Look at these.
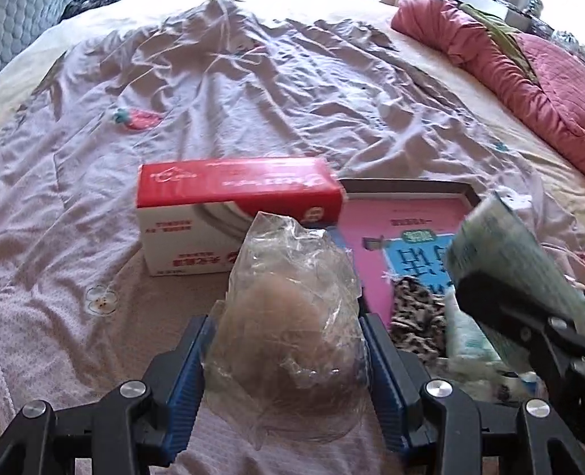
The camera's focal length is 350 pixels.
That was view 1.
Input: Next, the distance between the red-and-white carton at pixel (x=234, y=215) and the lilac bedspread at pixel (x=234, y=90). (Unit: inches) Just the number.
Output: 13.3
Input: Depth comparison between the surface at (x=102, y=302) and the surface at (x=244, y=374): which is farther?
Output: surface at (x=102, y=302)
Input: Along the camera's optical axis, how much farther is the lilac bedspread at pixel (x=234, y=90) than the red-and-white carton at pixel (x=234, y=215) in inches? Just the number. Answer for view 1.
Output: 9.9
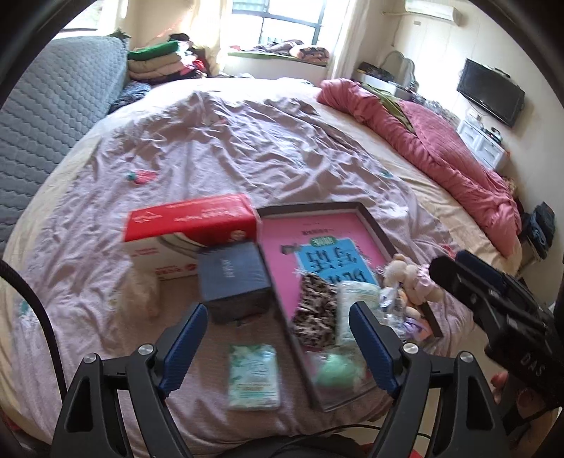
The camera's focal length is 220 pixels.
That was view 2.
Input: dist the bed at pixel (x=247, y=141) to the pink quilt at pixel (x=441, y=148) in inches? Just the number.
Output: 30.8
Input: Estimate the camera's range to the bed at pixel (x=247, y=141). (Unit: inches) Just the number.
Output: 21.9
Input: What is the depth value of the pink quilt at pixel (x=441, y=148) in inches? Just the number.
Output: 25.6
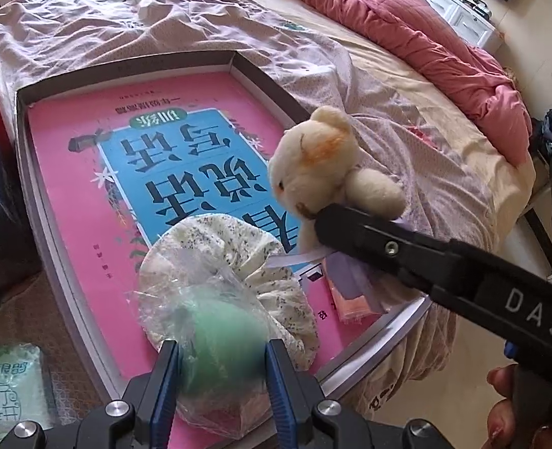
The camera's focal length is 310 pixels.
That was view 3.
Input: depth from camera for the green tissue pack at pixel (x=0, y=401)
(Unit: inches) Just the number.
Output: 3.2
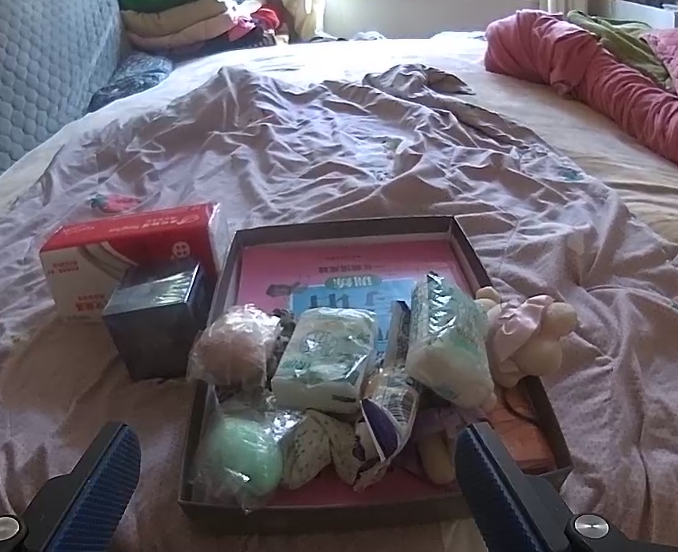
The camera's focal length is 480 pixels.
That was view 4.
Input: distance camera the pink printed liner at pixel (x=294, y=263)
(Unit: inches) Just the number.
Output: 18.6
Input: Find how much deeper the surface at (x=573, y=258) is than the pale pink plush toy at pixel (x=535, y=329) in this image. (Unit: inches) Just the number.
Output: 6.2
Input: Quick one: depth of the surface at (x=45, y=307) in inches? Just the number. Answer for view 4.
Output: 17.6
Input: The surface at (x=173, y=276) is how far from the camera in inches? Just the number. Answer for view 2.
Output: 10.9
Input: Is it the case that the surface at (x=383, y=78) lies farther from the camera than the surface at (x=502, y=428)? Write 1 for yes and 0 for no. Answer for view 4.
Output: 1
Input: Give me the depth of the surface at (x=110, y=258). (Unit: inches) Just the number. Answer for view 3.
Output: 6.4
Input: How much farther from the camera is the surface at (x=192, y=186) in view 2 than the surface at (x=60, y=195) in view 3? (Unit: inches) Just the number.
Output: 8.9
